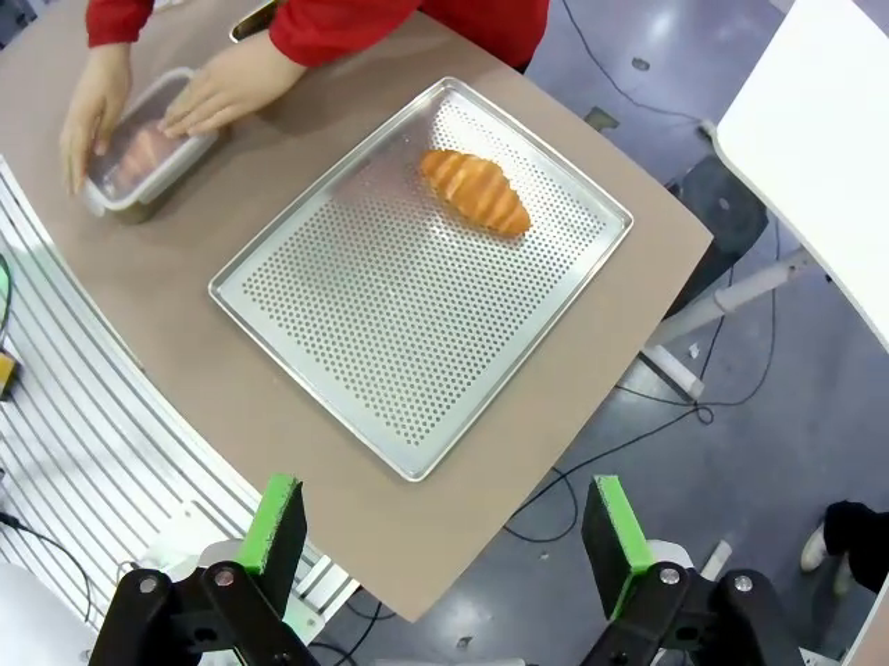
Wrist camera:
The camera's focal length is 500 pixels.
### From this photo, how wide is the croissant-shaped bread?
Roughly 70 millimetres.

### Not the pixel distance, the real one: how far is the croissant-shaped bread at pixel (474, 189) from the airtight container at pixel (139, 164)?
Roughly 403 millimetres.

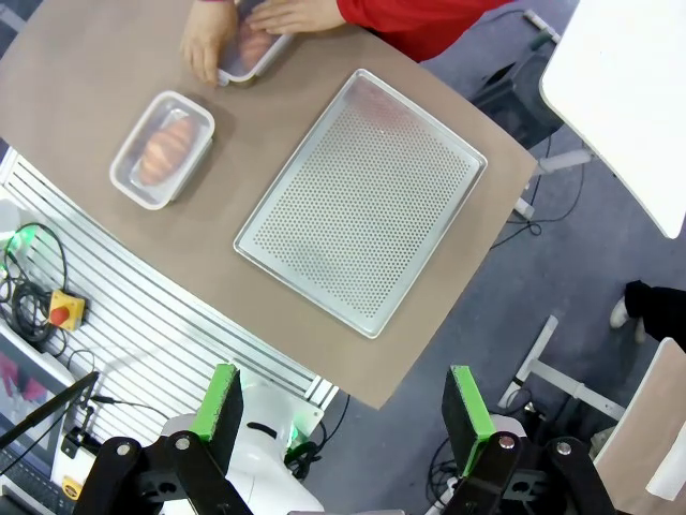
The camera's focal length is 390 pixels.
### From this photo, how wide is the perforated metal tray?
Roughly 308 millimetres.

